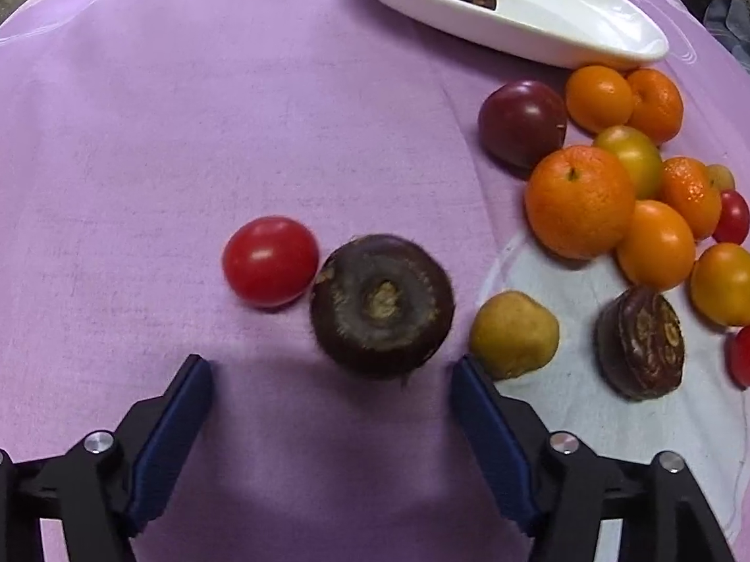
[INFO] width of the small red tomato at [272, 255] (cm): 2.9
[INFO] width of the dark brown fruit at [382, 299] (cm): 4.1
